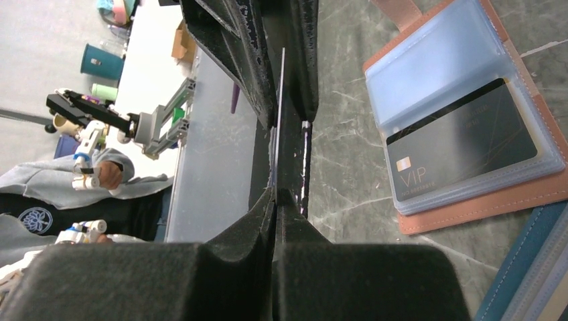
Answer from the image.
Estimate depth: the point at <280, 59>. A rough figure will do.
13 centimetres
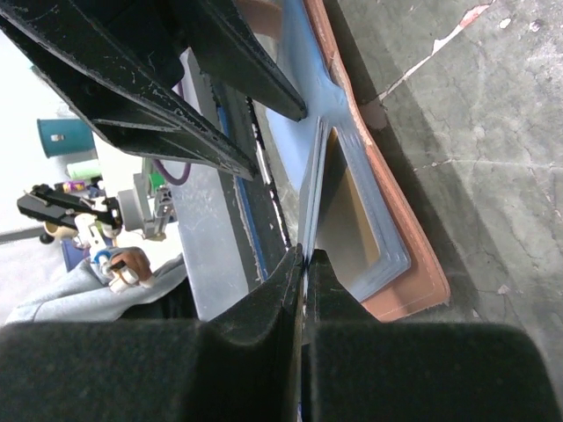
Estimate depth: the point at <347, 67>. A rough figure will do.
17 centimetres
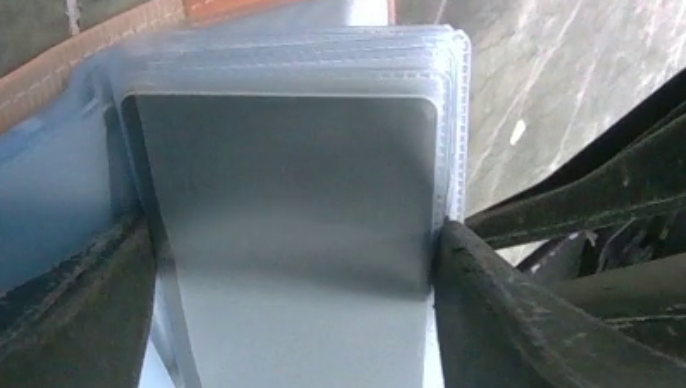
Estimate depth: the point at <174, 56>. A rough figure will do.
13 centimetres
